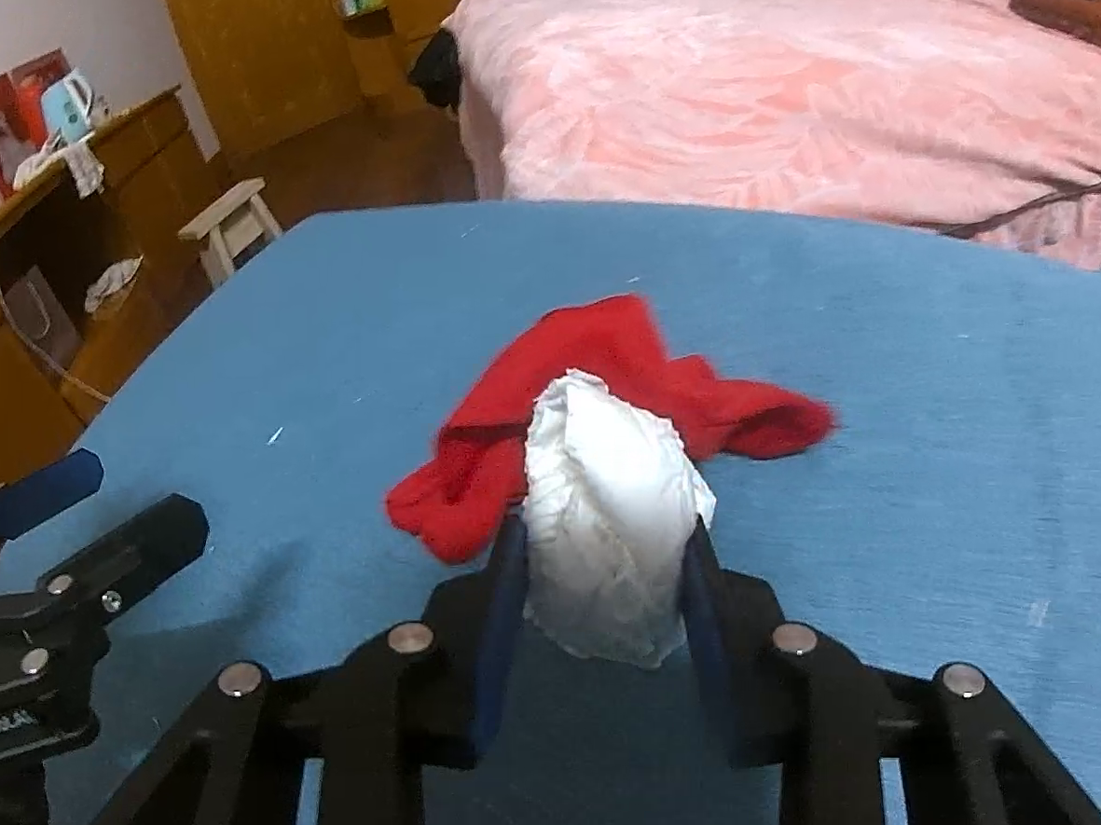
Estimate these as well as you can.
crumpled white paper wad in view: yes
